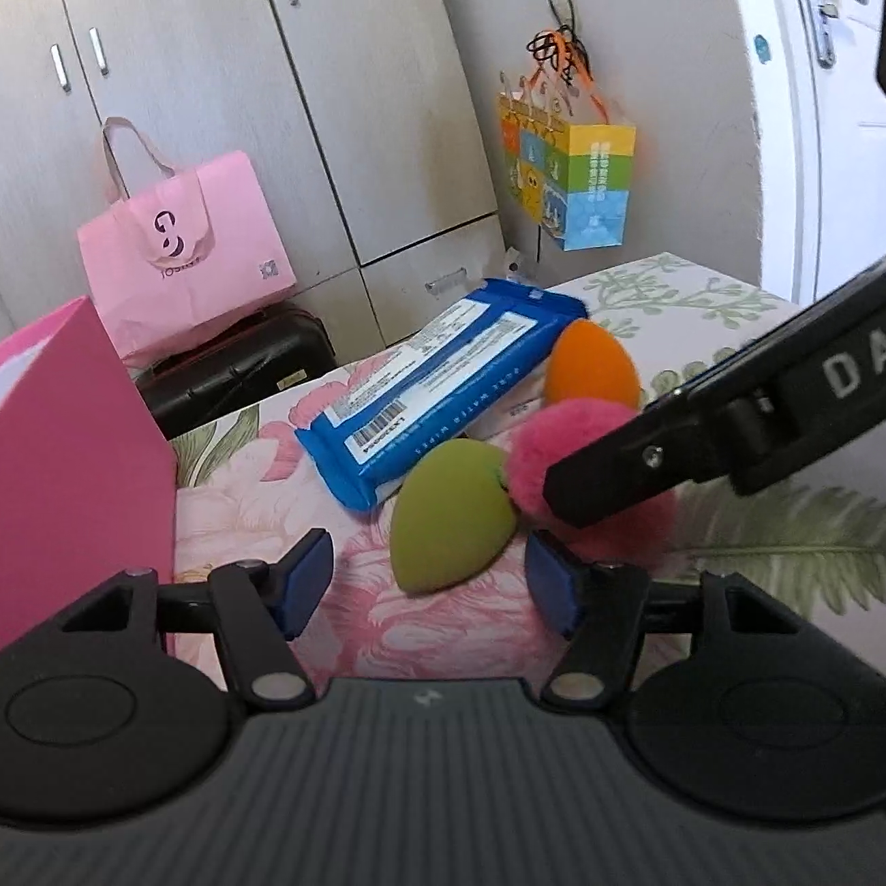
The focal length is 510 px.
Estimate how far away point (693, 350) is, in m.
0.240
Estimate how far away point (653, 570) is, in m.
0.150
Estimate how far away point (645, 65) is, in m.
0.512
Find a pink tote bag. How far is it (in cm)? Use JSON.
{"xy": [185, 256], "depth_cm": 69.2}
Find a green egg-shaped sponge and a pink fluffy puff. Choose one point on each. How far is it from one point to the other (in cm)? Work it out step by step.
Green egg-shaped sponge: pixel (454, 518), depth ≈ 15.4 cm
Pink fluffy puff: pixel (632, 536), depth ≈ 14.1 cm
Difference across the image ≈ 5.3 cm
Depth difference = 15.4 - 14.1 = 1.3 cm
Straight-line distance = √(difference across the image² + depth difference²) = √(5.3² + 1.3²) = 5.5 cm
